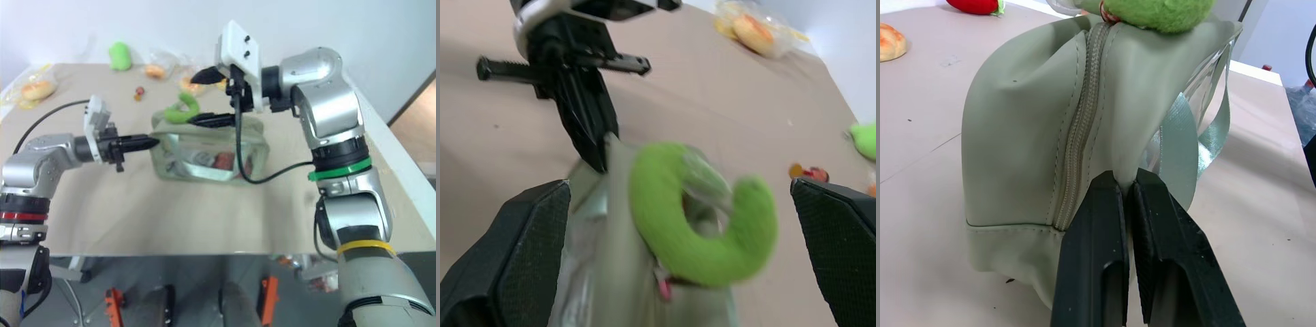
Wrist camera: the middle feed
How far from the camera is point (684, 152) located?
15.1 centimetres

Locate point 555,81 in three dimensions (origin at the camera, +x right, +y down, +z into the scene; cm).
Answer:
(-6.6, -5.3, 22.2)

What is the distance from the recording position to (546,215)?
0.083 metres

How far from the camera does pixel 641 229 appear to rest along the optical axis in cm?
14.1

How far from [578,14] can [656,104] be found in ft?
0.884

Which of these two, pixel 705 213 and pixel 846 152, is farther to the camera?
pixel 846 152

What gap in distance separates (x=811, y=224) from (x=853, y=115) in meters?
0.773

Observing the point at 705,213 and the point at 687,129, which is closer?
the point at 705,213

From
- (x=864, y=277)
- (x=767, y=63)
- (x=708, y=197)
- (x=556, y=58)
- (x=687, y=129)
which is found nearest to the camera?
(x=864, y=277)

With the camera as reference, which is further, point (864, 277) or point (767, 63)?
point (767, 63)

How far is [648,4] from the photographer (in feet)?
0.621

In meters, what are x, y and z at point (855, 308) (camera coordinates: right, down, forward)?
(0.042, 0.031, 0.076)

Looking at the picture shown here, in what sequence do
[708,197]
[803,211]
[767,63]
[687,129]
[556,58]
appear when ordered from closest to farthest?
[803,211] → [708,197] → [556,58] → [687,129] → [767,63]

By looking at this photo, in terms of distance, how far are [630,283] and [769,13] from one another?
76.0 centimetres

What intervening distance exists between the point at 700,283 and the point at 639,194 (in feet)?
0.142

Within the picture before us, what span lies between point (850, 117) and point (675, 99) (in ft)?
1.474

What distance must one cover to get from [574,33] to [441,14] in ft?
0.977

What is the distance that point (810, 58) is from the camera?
85.1cm

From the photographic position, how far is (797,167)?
1.699ft

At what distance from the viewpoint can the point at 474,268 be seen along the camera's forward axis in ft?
0.203

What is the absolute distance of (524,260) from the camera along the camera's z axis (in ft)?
0.225

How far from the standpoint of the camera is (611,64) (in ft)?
0.766

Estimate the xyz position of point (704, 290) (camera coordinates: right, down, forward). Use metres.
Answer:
(0.019, 0.051, 0.143)
